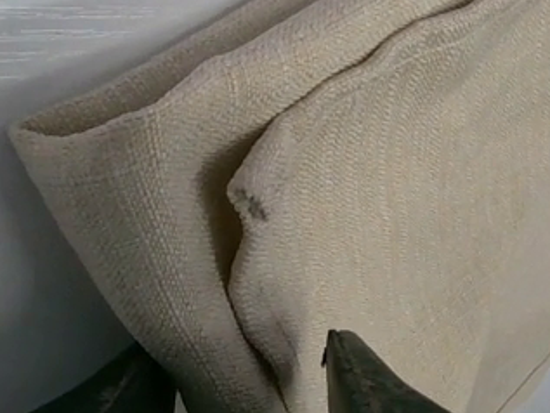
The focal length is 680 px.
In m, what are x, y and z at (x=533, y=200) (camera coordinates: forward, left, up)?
(0.242, -0.092, 0.002)

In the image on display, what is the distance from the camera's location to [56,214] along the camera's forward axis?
0.114 metres

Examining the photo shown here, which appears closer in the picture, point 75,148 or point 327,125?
point 75,148

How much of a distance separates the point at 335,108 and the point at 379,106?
0.016m

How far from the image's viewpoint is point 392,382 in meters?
0.105

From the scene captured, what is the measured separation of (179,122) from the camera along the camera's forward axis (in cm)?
11.2

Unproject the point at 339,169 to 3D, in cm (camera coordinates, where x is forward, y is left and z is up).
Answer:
(14.8, -1.4, 0.8)

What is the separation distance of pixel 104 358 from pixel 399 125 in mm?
84

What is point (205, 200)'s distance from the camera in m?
0.122

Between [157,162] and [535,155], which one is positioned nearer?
[157,162]

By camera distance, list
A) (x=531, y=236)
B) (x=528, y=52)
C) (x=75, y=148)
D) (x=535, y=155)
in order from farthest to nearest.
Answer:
(x=531, y=236) > (x=535, y=155) > (x=528, y=52) > (x=75, y=148)

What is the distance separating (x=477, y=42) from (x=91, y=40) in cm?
9.7

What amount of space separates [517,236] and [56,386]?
0.567 ft

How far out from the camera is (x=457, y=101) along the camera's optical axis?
0.176m

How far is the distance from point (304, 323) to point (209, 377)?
0.102 feet

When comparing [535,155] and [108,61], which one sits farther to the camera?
[535,155]

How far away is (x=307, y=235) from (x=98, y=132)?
5.7cm

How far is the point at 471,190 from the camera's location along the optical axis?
0.200 metres

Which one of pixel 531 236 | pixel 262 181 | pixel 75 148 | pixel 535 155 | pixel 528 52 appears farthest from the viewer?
pixel 531 236

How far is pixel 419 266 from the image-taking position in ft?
0.627

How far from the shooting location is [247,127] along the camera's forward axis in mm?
125

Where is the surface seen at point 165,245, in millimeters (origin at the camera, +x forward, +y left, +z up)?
(115, 19, -7)

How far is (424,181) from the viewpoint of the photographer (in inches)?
7.01
